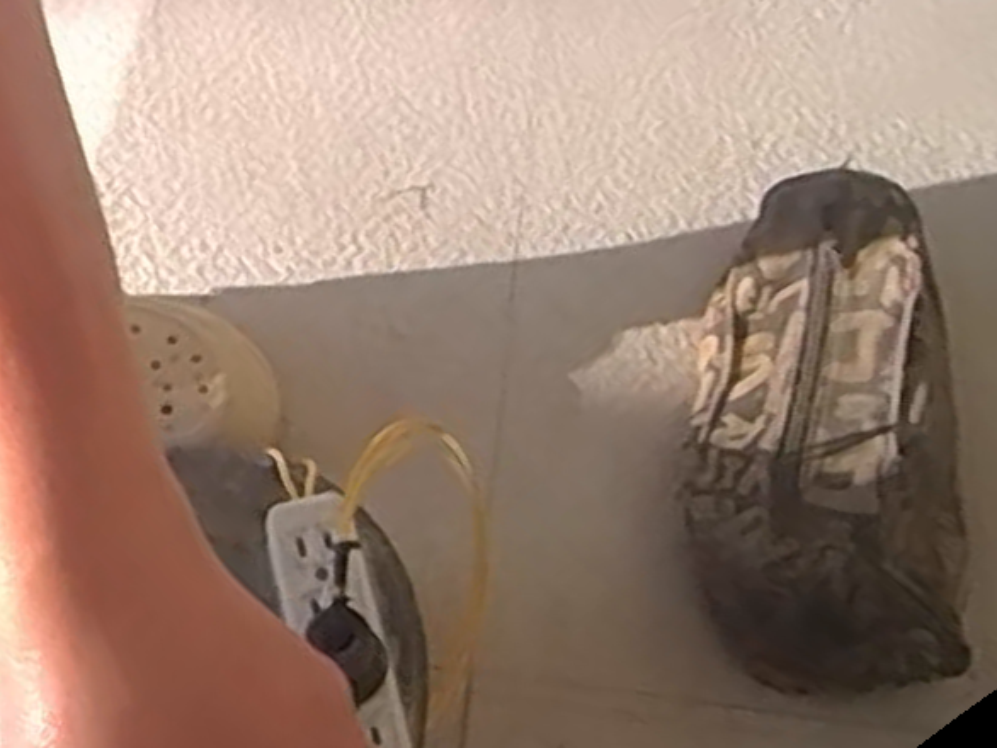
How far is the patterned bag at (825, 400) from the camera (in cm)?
72.9
